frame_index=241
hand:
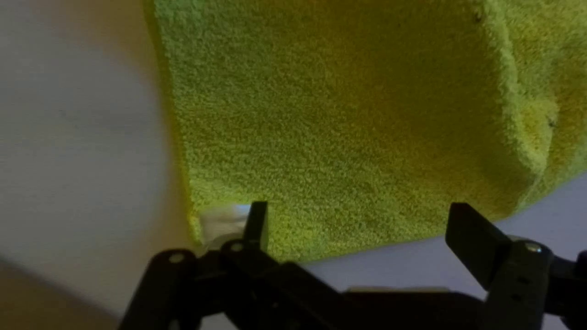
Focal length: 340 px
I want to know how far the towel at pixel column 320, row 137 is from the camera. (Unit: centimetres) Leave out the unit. 19.6
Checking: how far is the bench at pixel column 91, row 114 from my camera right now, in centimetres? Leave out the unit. 17.4
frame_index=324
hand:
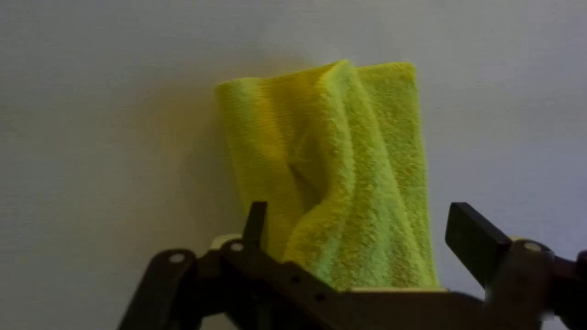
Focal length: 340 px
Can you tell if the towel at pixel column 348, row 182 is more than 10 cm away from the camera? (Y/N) Y.
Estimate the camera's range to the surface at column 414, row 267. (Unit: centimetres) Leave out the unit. 19.7
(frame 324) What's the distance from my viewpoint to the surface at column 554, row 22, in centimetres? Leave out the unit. 22.1
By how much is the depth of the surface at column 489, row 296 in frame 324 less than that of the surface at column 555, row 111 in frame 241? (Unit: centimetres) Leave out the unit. 12.6
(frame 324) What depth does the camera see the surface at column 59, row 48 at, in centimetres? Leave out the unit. 18.3
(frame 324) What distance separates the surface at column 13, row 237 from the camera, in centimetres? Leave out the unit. 18.7
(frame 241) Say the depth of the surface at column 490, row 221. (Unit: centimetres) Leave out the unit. 22.9
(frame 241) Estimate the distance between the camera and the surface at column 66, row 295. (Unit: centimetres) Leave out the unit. 20.5
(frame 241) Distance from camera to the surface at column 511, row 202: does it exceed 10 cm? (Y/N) Y.
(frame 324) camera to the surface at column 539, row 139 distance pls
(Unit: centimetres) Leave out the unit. 22.5
